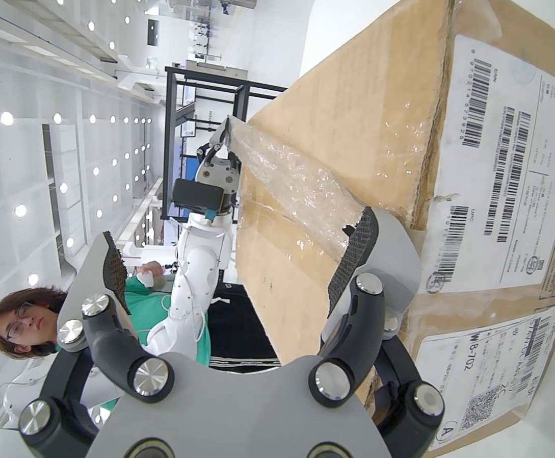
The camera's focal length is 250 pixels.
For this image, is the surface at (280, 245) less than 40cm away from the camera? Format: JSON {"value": true}
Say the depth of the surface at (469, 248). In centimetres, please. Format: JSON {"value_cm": 11.7}
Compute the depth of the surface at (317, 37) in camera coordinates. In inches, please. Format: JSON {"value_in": 19.1}
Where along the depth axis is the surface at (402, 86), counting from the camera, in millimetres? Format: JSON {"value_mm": 108}
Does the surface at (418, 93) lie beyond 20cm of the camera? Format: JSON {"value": false}
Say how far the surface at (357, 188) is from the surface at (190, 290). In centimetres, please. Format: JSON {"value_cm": 41.9}
